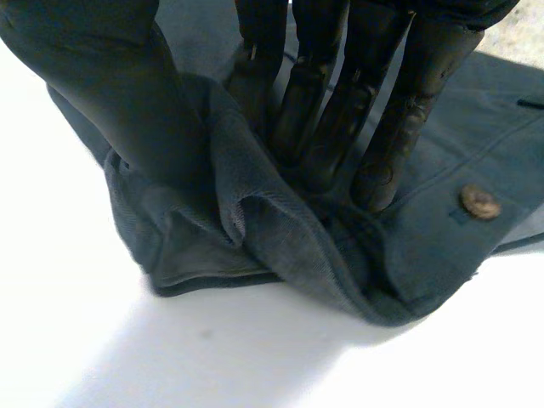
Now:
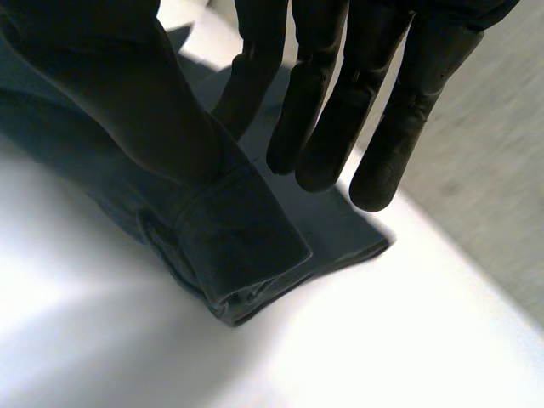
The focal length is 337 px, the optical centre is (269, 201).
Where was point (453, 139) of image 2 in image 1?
out of view
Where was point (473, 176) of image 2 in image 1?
out of view
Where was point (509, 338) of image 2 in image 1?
out of view
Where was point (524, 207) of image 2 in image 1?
out of view
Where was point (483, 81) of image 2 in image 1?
out of view
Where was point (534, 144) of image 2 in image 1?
out of view
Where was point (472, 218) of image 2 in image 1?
out of view
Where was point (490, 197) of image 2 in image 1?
out of view
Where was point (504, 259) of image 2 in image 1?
out of view
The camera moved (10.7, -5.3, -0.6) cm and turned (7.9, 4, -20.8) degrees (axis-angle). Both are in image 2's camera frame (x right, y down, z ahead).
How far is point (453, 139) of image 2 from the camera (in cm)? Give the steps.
Match in image 1: out of view, so can't triangulate
Estimated depth ≈ 61.6 cm
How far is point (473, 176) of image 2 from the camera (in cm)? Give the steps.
Match in image 1: out of view, so can't triangulate
Estimated depth ≈ 60.5 cm
